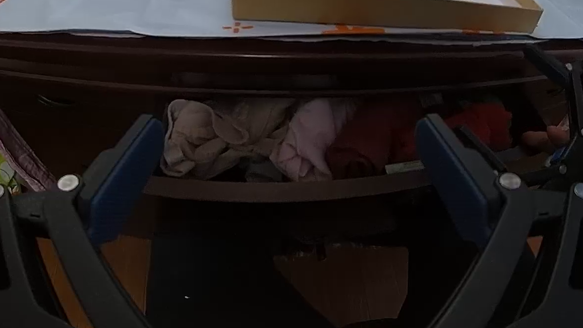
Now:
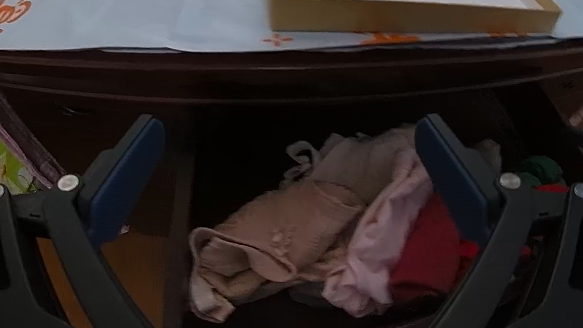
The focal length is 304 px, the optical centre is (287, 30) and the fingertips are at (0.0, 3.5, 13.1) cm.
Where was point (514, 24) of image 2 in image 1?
[491, 21]
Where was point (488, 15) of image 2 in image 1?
[461, 10]
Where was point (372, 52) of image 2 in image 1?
[332, 43]
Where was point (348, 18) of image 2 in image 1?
[311, 8]
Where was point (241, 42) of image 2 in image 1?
[202, 29]
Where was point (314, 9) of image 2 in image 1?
out of view
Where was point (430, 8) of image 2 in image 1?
[398, 0]
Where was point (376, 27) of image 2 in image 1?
[341, 19]
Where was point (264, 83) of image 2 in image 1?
[224, 72]
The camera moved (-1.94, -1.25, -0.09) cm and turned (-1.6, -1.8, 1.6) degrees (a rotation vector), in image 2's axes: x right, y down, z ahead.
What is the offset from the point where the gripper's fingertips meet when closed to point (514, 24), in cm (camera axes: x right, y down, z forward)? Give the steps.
In image 1: (491, 21)
Lens distortion: large, but it mostly cancels out here
Corrected for the turn = (491, 21) rotated by (1.6, 1.8, -1.6) degrees = (505, 6)
Shift in y = 6 - 24 = -18 px
Pixels from centre = 6 - 30 = -24 px
Depth = (focal length * move down - pixels from centre * move ahead) / shift = (304 * (-1.25) - (-24) * (-0.09)) / (-18) = (-380 - 2.16) / (-18) = -382.16 / (-18) = 21.2 cm
Right of the camera: about 20.0 cm
Down from the camera: about -0.6 cm
Offset = (right, down, depth) - fingertips = (20.0, -0.6, 21.2) - (0.0, 3.5, 13.1) = (20.0, -4.1, 8.1) cm
Between the fingers? no
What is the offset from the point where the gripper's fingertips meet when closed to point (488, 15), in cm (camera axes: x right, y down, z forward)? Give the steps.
In image 1: (461, 10)
Lens distortion: large, but it mostly cancels out here
Corrected for the turn = (461, 10) rotated by (1.6, 1.8, -1.6) degrees = (474, -4)
Shift in y = -4 - 15 = -19 px
Pixels from centre = -4 - 30 = -34 px
Depth = (focal length * move down - pixels from centre * move ahead) / shift = (304 * (-1.25) - (-34) * (-0.09)) / (-19) = (-380 - 3.06) / (-19) = -383.06 / (-19) = 20.2 cm
Right of the camera: about 15.9 cm
Down from the camera: about -1.2 cm
Offset = (right, down, depth) - fingertips = (15.9, -1.2, 20.2) - (0.0, 3.5, 13.1) = (15.9, -4.7, 7.1) cm
Between the fingers? no
